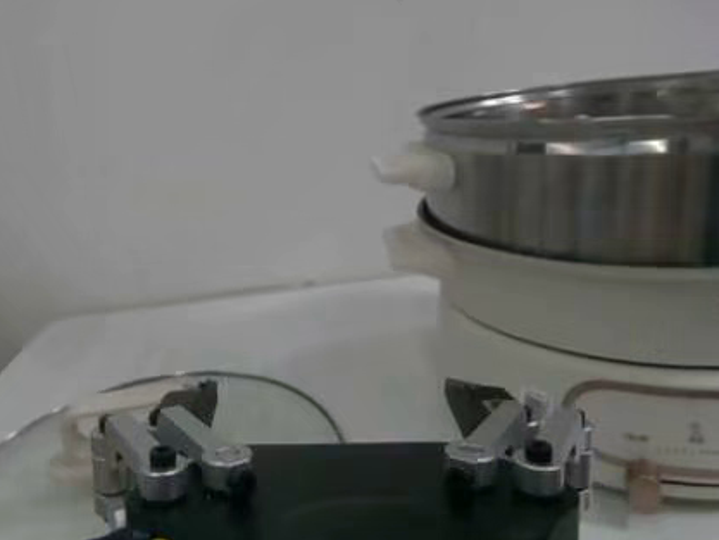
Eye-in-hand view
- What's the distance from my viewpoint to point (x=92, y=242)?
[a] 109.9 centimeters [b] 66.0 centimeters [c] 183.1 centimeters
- b
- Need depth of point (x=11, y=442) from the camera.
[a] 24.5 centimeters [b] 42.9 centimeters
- b
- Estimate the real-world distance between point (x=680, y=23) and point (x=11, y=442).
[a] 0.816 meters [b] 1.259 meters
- a
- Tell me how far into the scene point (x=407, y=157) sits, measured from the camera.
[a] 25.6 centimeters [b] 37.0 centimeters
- b
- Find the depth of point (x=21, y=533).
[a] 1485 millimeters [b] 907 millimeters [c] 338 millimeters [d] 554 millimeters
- c
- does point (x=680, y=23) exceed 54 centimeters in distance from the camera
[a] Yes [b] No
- a
